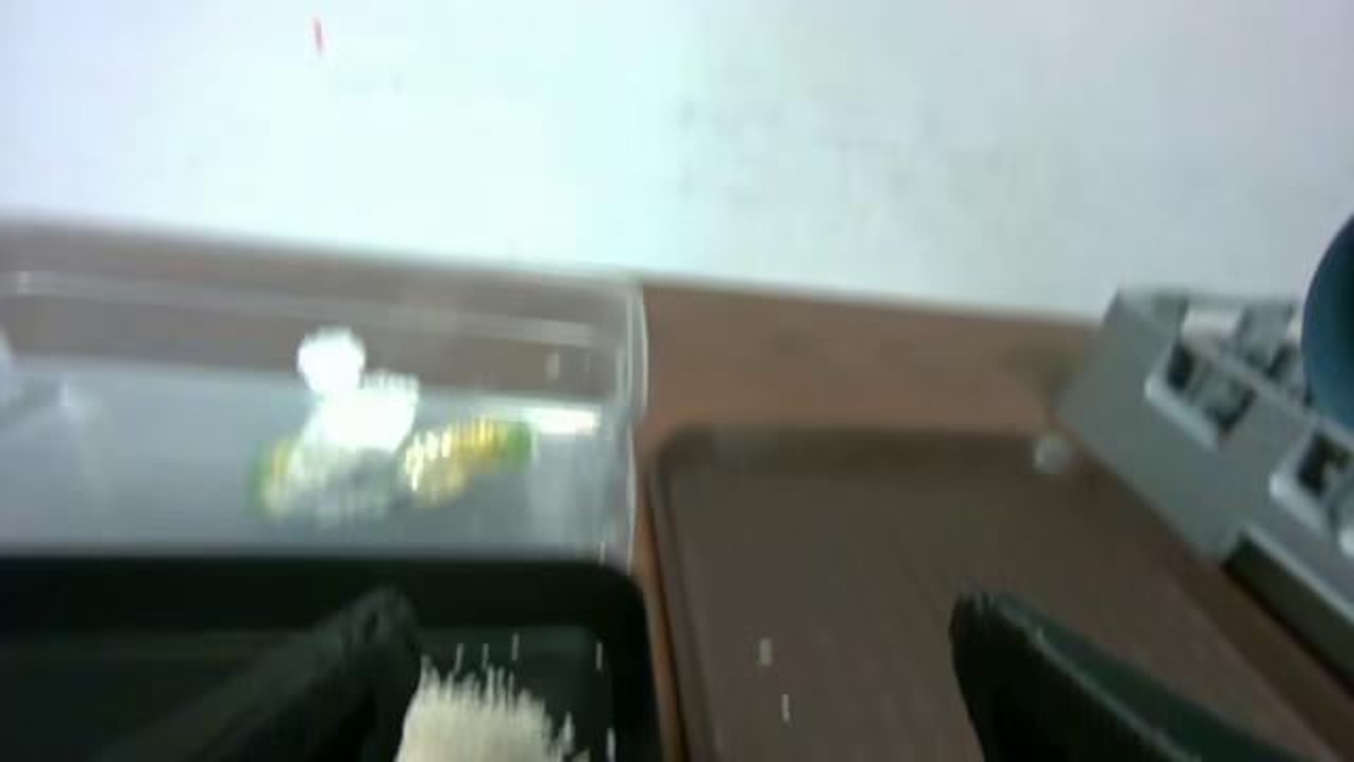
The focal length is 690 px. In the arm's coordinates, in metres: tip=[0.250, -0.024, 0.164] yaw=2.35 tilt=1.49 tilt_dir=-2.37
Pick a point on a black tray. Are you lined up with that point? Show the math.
Black tray: at (130, 631)
Spot straight below the gripper: below the image
Offset right in the image ≈ -0.183 m
Offset up in the image ≈ 0.106 m
Image right, in the arm's axes = (cos(yaw), sin(yaw)) = (cos(2.35), sin(2.35)) = (-0.703, 0.711)
Image up, in the arm's axes = (-sin(yaw), cos(yaw)) = (-0.711, -0.703)
Move = offset right * image right + offset up * image up = -0.183 * (-0.703, 0.711) + 0.106 * (-0.711, -0.703) = (0.053, -0.205) m
Target = tip + move = (0.250, -0.024) + (0.053, -0.205) = (0.303, -0.229) m
Length of the move = sqrt(0.053^2 + (-0.205)^2) = 0.212 m
Lined up (within 0.02 m)? 0.212 >= 0.02, so no
